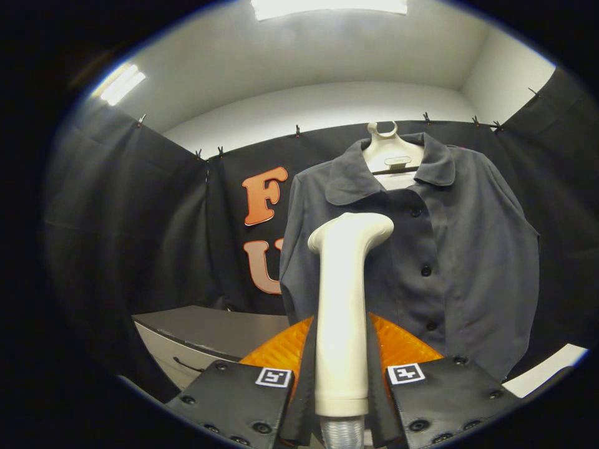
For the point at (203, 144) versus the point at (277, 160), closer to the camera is the point at (277, 160).
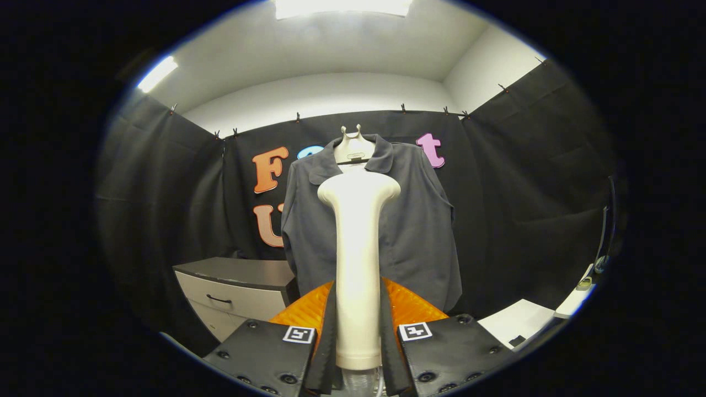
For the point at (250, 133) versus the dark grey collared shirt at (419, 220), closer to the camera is the dark grey collared shirt at (419, 220).
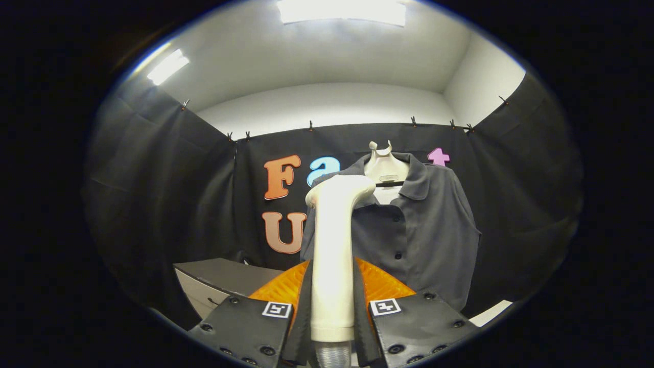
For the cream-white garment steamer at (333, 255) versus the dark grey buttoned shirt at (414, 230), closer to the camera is the cream-white garment steamer.
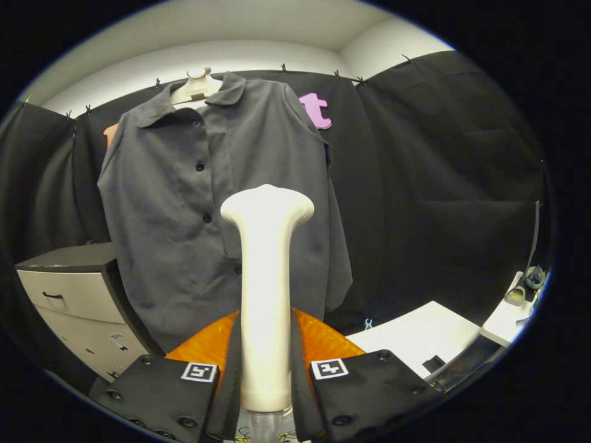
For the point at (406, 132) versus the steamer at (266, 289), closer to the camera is the steamer at (266, 289).
